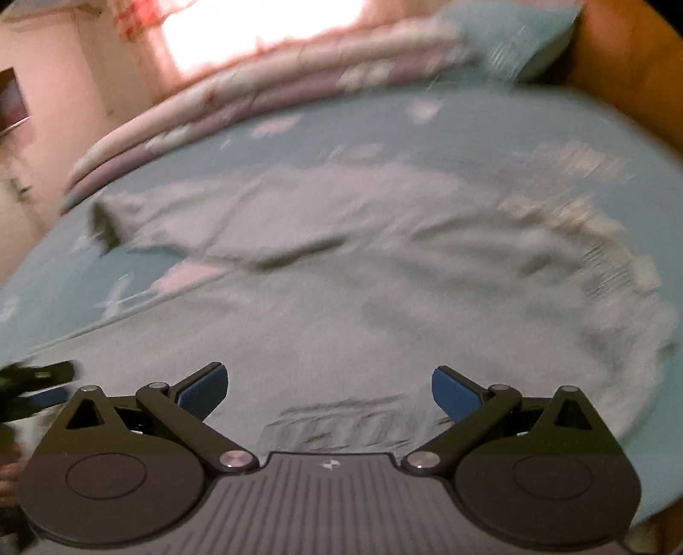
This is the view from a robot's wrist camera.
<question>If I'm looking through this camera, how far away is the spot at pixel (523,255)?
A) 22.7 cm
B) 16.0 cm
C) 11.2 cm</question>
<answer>A</answer>
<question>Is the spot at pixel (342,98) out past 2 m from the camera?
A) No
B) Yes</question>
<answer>A</answer>
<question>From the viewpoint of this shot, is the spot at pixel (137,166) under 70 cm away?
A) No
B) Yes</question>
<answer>A</answer>
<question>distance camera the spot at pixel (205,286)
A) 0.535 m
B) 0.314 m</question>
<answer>B</answer>
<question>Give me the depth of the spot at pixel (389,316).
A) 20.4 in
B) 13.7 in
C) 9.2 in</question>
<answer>C</answer>
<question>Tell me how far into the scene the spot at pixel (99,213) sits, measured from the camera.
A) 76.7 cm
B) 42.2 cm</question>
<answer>B</answer>
